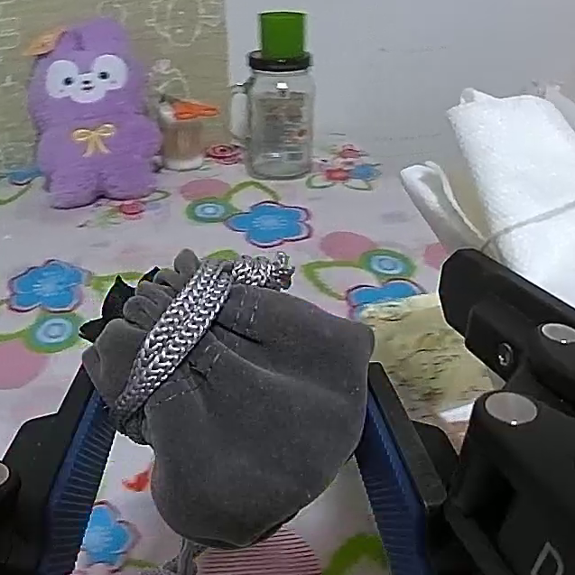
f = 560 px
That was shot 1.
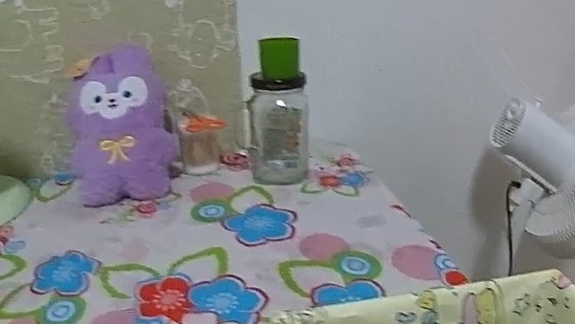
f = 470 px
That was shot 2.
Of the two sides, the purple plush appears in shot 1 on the left.
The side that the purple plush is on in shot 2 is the left.
